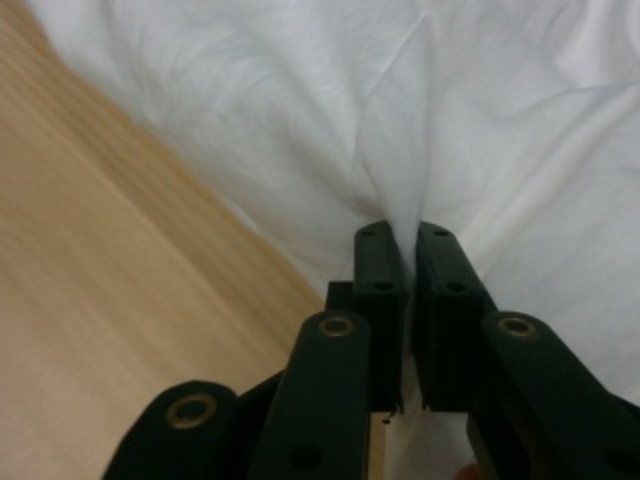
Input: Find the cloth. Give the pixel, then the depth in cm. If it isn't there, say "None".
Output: x=555, y=151, 18.3 centimetres
